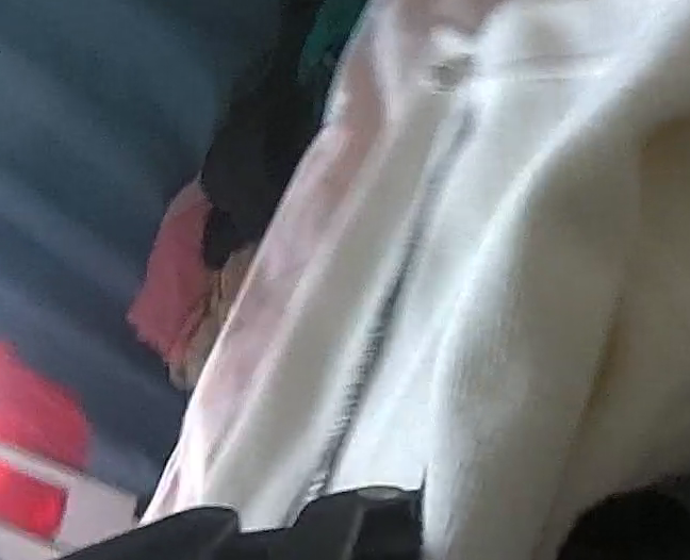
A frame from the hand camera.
What's the range from the camera to the spot at pixel <248, 96>, in metres? Format: JSON
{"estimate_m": 1.21}
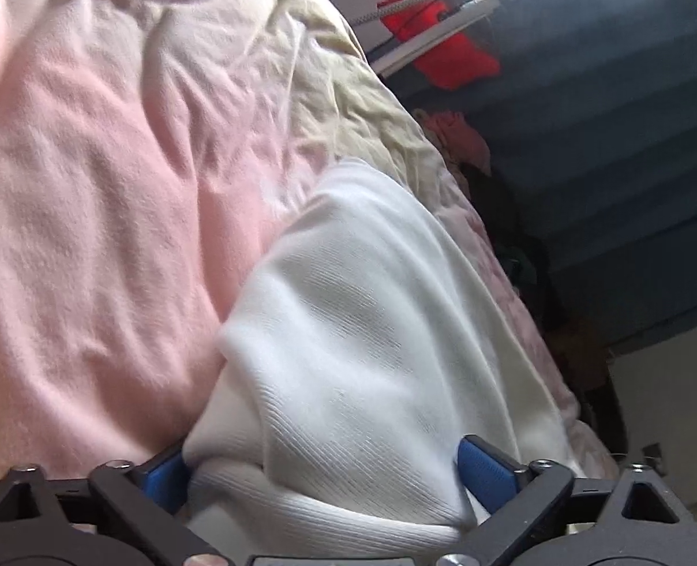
What's the range from the camera to the spot at pixel <175, 225>, in metres? Format: JSON
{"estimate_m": 0.18}
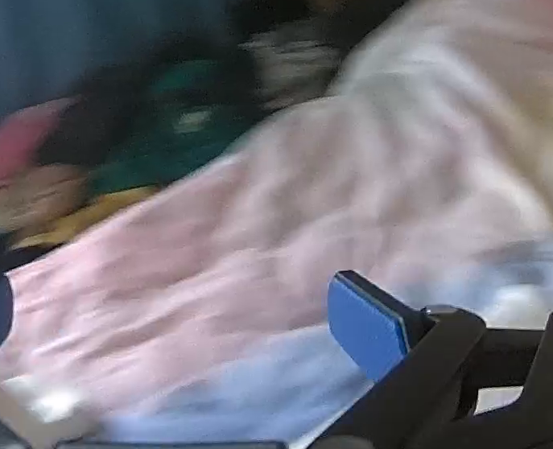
What's the range from the camera to the spot at pixel <289, 212>, in metres? Format: JSON
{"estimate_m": 0.54}
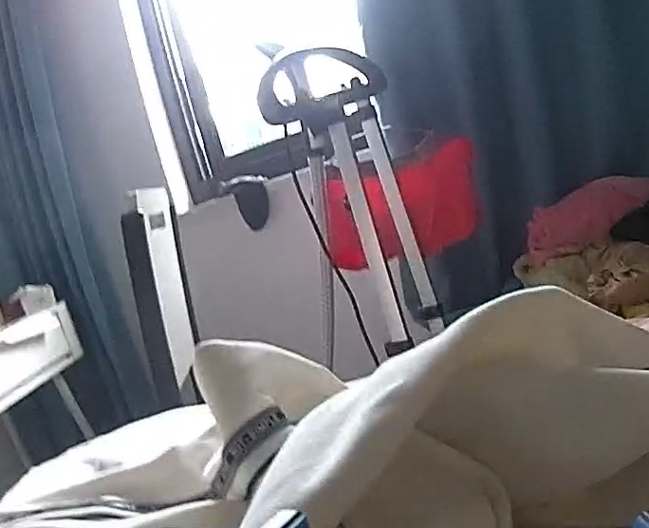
What's the range from the camera to the spot at pixel <501, 146>, in metres? Format: JSON
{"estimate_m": 1.45}
